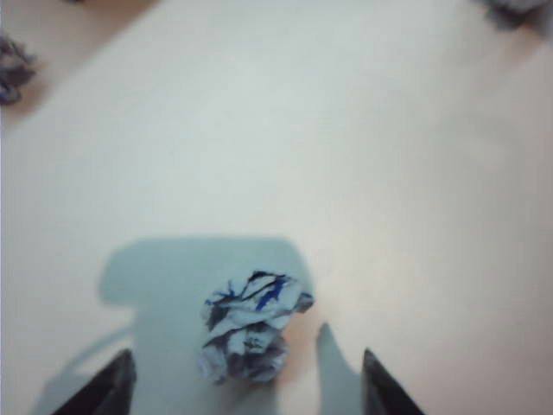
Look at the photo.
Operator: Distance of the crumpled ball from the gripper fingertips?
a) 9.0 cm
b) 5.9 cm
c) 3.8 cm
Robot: c
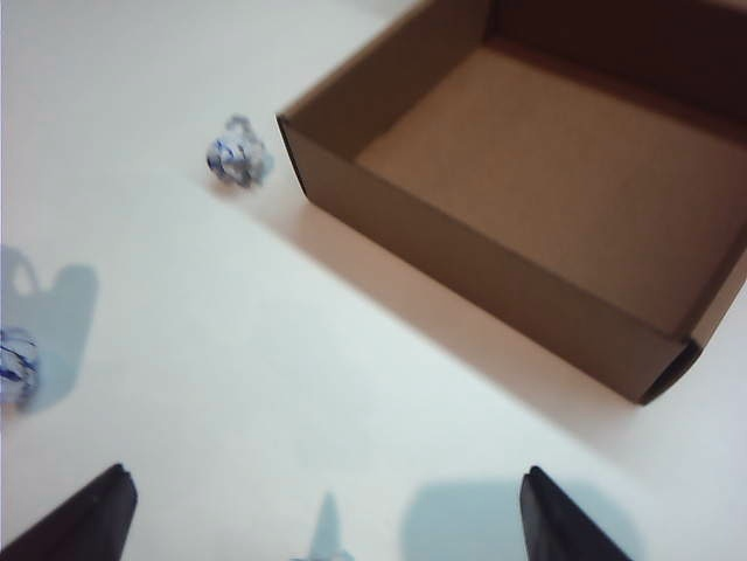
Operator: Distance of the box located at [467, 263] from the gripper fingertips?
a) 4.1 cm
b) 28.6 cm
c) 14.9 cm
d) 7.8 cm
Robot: c
